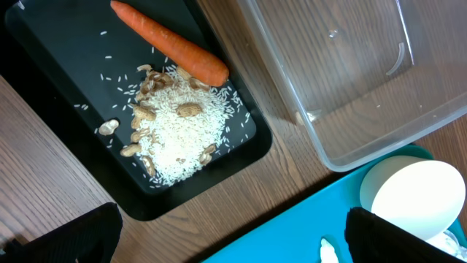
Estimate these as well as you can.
Quick one: the carrot relative to the gripper fingertips, in mm, axes x right, y down, z forward?
(-40, -107, 140)

